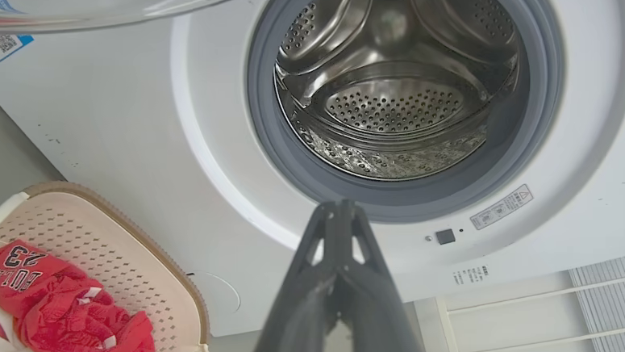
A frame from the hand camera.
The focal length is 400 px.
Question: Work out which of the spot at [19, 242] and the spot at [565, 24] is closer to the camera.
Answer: The spot at [565, 24]

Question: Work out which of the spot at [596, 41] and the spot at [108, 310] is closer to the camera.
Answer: The spot at [596, 41]

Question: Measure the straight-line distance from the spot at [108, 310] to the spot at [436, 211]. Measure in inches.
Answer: ~17.2 inches

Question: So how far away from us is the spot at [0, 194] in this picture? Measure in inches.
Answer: ~20.3 inches

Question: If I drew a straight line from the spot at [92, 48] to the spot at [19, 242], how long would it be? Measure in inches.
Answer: ~9.7 inches

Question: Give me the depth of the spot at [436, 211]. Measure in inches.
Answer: ~20.0 inches

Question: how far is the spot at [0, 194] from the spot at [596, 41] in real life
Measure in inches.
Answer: ~27.8 inches

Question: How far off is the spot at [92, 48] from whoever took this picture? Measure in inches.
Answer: ~18.1 inches

